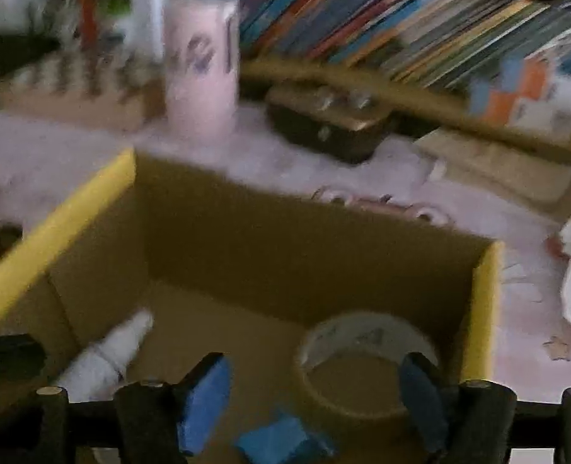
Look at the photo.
Q1. Of the point at column 342, row 61 and the point at column 479, row 330, which has the smaller depth?
A1. The point at column 479, row 330

Q2. Say the depth of the point at column 455, row 172. A rough figure will do.
A2. 50 cm

Q3. What's the difference between how far the point at column 442, row 219 is and how far the point at column 236, row 407 is from the camera? A rough figure will do.
A3. 16 cm

Q4. From the viewpoint of this shot, is the point at column 413, row 100 under 100 cm away?
A4. Yes

